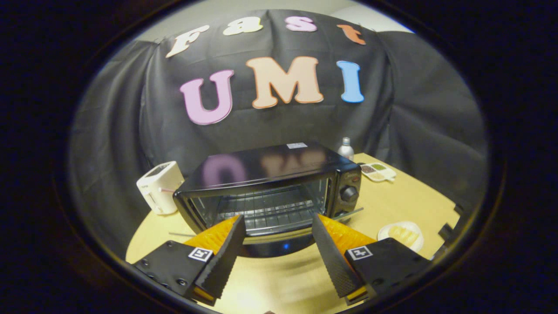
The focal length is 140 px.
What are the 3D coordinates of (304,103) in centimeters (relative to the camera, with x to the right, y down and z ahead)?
(11.0, -33.4, 63.4)

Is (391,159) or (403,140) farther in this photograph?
(391,159)

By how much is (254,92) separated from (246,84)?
0.200 ft

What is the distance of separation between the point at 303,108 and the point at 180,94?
2.159 ft

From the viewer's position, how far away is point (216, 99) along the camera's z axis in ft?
1.869

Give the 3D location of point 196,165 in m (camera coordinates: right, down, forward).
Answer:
(-0.478, 0.019, 0.699)

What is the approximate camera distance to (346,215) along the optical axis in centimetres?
26.6

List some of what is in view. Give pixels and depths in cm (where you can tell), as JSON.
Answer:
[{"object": "black toaster oven", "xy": [266, 168], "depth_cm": 25.2}, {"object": "wire rack", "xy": [270, 207]}, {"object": "small bottle", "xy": [345, 148], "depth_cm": 46.6}, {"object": "white pop-up toaster", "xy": [159, 187]}, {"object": "small white plate", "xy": [403, 235]}, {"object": "round wooden table", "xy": [405, 200]}]

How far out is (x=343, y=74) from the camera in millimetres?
581

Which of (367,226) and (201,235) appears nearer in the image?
(201,235)

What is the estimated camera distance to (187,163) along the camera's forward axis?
0.682 m

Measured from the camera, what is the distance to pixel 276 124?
2.177 feet

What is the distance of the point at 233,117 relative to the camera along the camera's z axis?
61.9 centimetres

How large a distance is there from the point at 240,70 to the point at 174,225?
77.2 cm

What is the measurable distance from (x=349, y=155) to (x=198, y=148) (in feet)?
2.333

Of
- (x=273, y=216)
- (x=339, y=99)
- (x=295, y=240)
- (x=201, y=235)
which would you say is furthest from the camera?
(x=339, y=99)

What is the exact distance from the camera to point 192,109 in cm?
57.0

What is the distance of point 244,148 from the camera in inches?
27.26
